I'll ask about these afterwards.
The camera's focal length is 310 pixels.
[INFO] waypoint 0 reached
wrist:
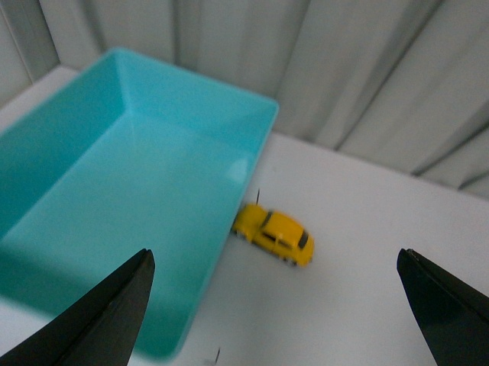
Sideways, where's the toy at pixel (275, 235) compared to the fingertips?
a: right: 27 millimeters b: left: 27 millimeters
a
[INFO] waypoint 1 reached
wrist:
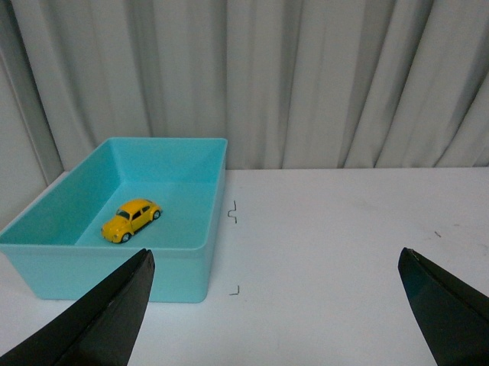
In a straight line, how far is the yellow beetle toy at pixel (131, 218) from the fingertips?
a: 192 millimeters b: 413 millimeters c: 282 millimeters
b
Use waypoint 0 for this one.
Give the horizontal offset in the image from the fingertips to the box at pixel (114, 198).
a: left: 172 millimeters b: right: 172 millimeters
a
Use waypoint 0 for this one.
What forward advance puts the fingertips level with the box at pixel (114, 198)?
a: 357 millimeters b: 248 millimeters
b
